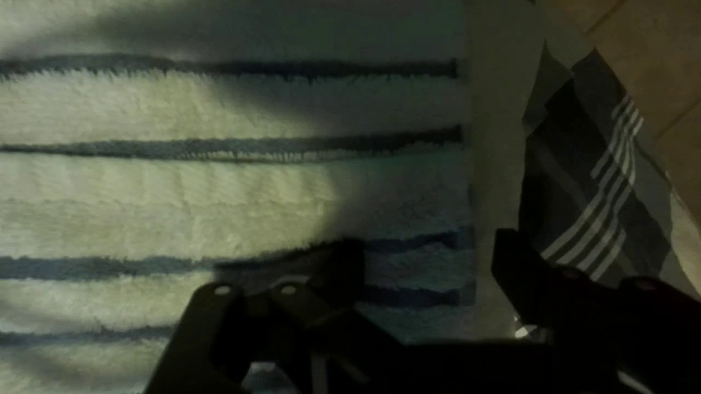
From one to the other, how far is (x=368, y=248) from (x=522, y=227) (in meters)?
0.135

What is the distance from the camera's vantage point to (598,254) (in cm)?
25.2

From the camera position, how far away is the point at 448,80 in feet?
0.466

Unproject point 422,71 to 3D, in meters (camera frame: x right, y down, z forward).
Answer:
(0.024, -0.044, 0.138)

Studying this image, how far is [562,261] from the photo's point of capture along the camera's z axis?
0.246 metres

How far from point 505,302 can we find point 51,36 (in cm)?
19.6

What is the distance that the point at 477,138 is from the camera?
0.163 m

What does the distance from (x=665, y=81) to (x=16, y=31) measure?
3.904 ft

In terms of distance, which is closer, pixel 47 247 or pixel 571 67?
pixel 47 247

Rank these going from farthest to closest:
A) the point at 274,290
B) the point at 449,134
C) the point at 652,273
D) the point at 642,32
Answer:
the point at 642,32 > the point at 652,273 > the point at 449,134 > the point at 274,290

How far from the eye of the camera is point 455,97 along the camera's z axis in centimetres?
14.4

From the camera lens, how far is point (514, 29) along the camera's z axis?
0.568 ft

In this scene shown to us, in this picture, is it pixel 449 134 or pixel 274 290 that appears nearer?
pixel 274 290

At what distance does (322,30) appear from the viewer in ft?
0.418

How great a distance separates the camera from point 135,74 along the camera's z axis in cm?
11.9

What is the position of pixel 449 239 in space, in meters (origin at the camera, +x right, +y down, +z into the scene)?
(0.036, 0.015, 0.148)

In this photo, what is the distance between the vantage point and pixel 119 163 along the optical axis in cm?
12.0

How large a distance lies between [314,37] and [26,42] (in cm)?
8.2

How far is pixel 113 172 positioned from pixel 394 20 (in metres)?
0.100

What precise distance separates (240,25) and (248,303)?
0.272 ft

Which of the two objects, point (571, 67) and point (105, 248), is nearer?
point (105, 248)

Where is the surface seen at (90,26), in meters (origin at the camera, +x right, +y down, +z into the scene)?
(-0.075, -0.050, 0.116)

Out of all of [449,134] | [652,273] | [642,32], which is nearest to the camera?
[449,134]
